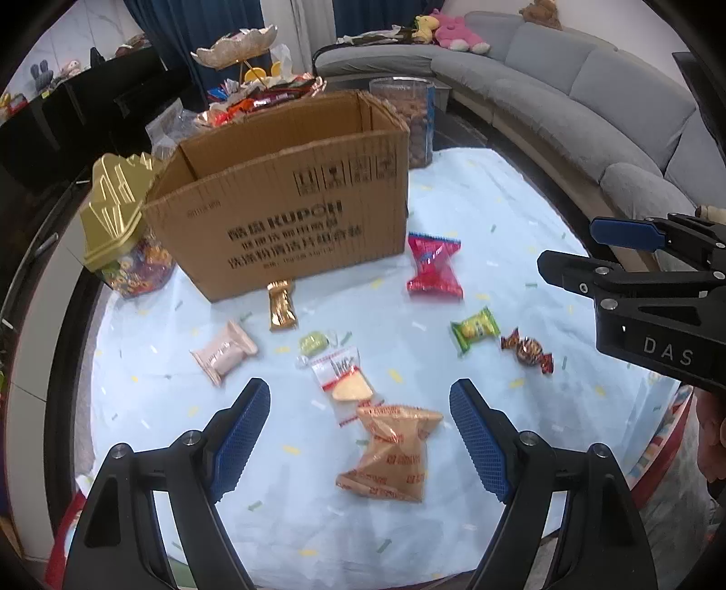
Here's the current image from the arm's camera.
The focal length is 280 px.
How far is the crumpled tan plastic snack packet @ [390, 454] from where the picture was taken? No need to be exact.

About 0.17 meters.

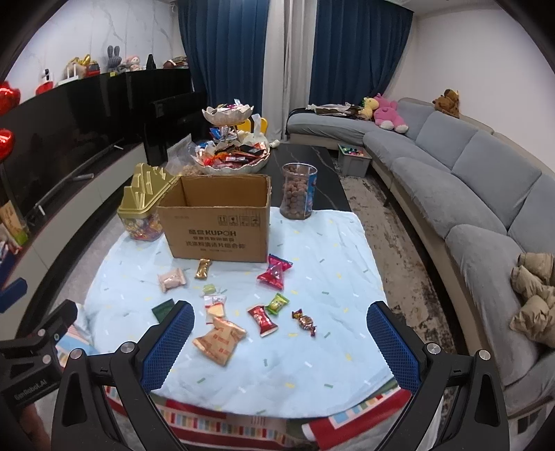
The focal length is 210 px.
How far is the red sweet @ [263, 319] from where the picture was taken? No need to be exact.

About 0.37 meters.

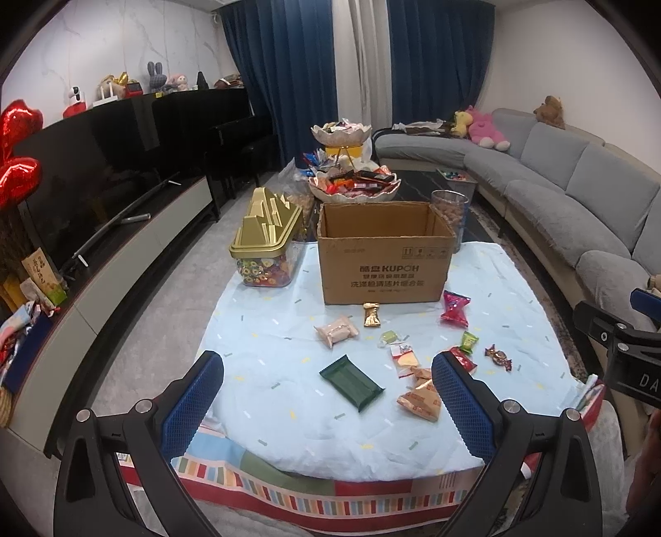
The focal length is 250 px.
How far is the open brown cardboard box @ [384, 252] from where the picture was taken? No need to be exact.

About 0.41 meters.

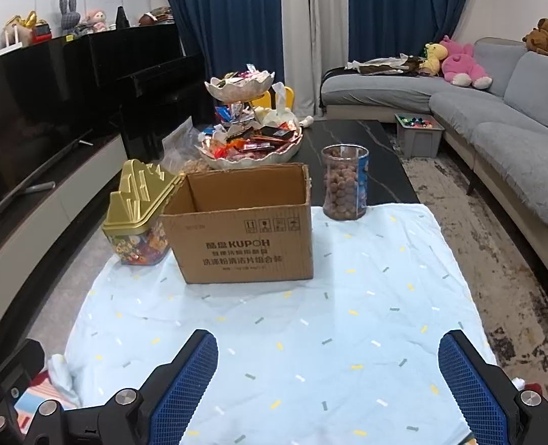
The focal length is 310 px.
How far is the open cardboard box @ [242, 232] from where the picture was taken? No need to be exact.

About 0.47 meters.

